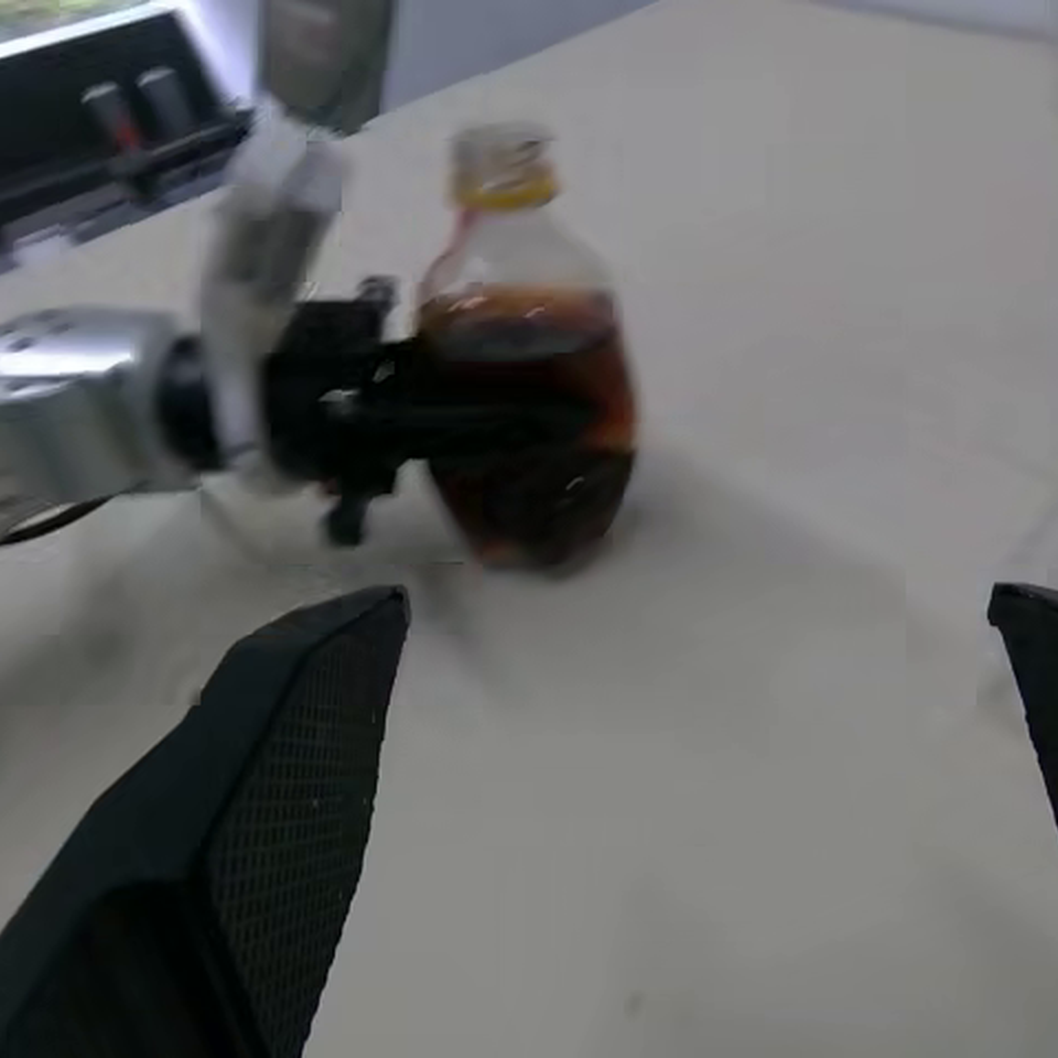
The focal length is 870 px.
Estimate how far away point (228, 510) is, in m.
0.39
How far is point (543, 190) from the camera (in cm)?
26.6
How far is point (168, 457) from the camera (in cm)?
28.5
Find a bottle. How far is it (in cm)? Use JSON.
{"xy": [519, 314], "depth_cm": 26.7}
